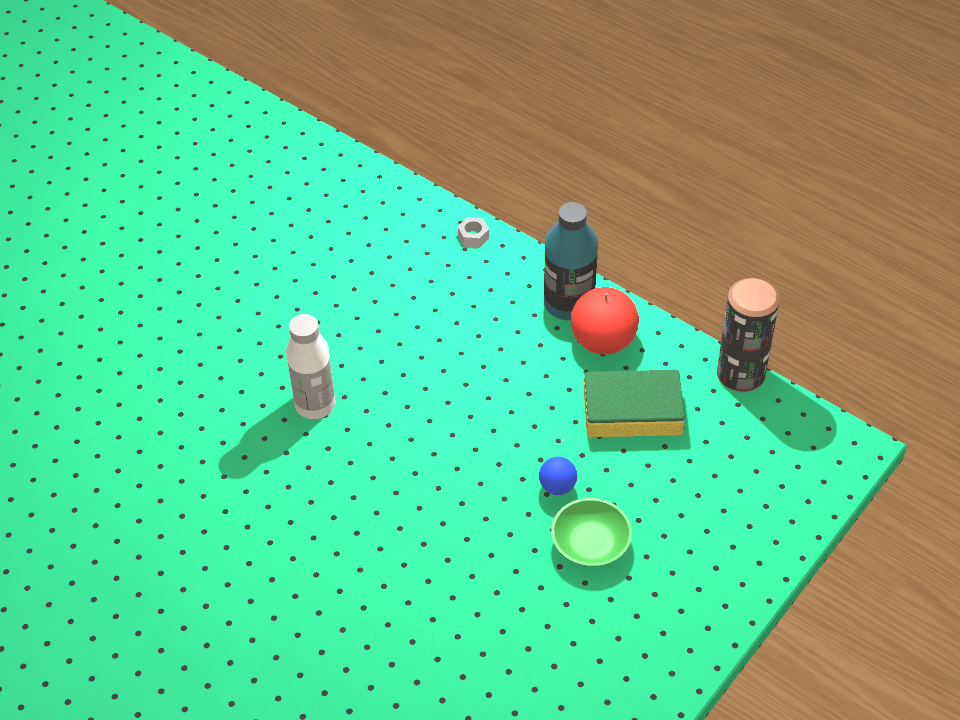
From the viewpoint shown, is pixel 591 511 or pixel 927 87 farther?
pixel 927 87

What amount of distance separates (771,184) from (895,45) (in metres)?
0.481

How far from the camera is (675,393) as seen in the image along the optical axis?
70.99 inches

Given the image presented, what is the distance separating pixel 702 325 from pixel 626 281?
0.162 m

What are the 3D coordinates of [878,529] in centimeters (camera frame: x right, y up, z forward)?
(62.4, -26.6, 265.4)

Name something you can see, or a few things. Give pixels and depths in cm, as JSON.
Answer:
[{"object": "ball", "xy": [558, 475], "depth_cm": 173.3}, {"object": "bowl", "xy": [591, 531], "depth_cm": 172.8}]

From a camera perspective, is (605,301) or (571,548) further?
(605,301)

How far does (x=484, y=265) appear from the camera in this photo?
6.449 feet

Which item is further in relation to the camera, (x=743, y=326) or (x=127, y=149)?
(x=127, y=149)

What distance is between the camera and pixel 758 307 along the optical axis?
1.743 meters

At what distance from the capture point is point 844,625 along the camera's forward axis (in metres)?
2.548

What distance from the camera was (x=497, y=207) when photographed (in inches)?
122.33

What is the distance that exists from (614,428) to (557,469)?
0.096 metres

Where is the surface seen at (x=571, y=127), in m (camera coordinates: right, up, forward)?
(0.175, 0.444, 3.238)

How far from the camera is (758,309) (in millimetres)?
1741

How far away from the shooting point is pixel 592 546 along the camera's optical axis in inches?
67.57

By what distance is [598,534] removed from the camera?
1725 millimetres

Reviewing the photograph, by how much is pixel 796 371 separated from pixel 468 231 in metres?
1.032
